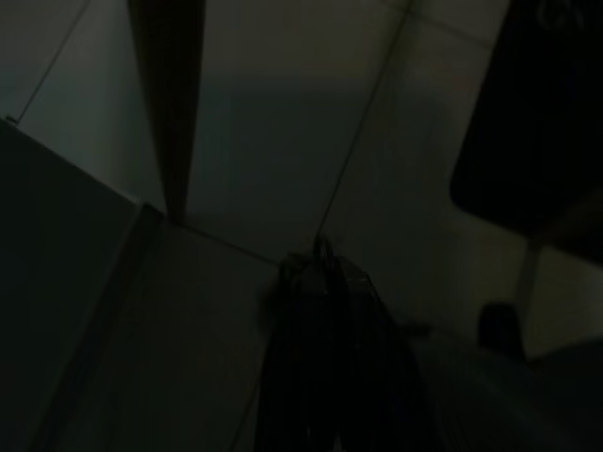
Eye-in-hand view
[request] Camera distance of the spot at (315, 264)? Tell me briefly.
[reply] Roughly 0.103 meters from the viewpoint.
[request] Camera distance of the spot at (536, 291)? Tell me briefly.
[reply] Roughly 0.649 meters from the viewpoint.
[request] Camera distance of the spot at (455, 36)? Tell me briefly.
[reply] Roughly 0.748 meters from the viewpoint.
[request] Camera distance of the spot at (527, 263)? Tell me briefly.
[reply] Roughly 0.663 meters from the viewpoint.
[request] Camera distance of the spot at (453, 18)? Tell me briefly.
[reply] Roughly 0.756 meters from the viewpoint.
